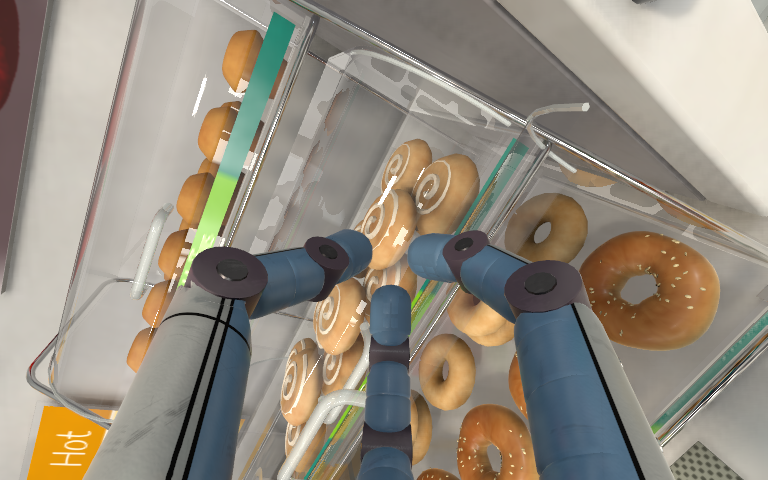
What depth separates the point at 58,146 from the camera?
45.1cm

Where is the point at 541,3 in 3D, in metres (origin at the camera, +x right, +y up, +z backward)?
(0.067, 0.101, -0.135)

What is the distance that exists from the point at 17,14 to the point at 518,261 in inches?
24.33

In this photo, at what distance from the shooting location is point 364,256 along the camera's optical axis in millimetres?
121

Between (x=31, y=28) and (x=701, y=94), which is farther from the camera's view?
(x=31, y=28)

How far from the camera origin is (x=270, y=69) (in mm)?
238

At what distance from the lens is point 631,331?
0.247 m

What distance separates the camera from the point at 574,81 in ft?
0.616

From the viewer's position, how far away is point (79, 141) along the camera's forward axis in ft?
1.493

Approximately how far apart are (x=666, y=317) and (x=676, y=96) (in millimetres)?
158

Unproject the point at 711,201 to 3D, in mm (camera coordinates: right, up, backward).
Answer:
(268, 32, -260)

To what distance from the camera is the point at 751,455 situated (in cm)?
22.2

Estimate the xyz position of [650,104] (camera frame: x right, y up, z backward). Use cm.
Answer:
(14.0, 7.1, -16.7)

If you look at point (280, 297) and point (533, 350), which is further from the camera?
point (280, 297)

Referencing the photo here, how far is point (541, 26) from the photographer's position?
151 mm

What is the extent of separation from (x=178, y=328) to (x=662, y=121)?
9.51 inches

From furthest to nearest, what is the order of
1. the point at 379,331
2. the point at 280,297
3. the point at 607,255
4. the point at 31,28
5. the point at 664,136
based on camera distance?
the point at 31,28
the point at 607,255
the point at 664,136
the point at 379,331
the point at 280,297

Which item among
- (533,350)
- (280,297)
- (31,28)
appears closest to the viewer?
(533,350)

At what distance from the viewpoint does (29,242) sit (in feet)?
1.613

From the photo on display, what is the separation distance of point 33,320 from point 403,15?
0.752m

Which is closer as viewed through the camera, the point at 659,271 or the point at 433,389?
the point at 659,271

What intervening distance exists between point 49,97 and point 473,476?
2.292 ft

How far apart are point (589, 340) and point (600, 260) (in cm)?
27.0
